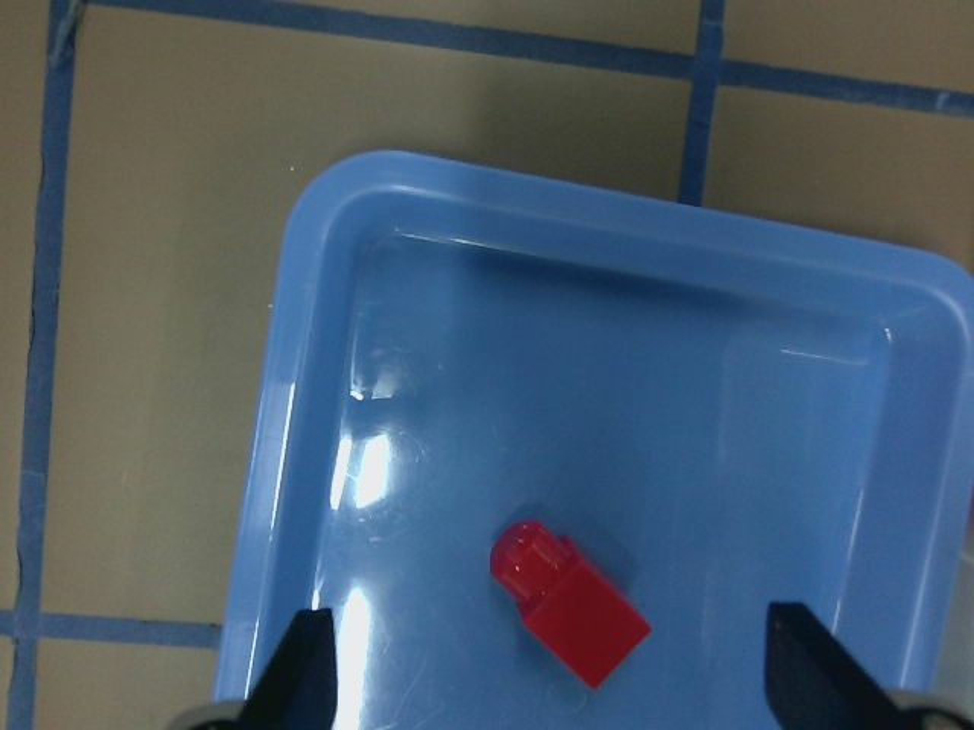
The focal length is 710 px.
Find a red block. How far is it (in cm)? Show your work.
Location: (569, 607)
Opposite edges: (504, 535), (620, 661)
Size in the image = sqrt((620 - 504)**2 + (661 - 535)**2) = 171 px
True size ~ 6.1 cm
Distance from the camera = focal length * true size / size in the image = 710 * 6.1 / 171 = 25.3 cm
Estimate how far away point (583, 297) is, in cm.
27.2
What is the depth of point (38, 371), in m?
0.258
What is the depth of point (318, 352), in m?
0.246
